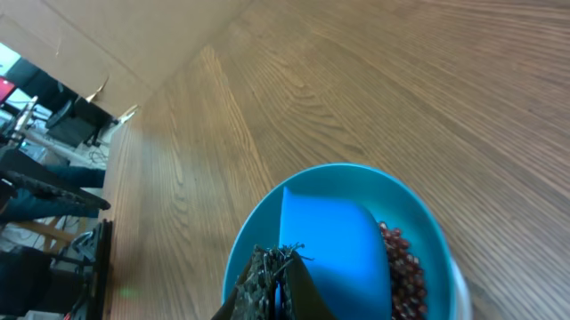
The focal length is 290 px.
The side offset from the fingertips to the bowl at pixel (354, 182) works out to 0.058 m right.
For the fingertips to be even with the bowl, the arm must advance 0.134 m.
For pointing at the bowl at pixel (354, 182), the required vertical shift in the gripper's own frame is down.
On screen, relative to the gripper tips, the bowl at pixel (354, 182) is higher.
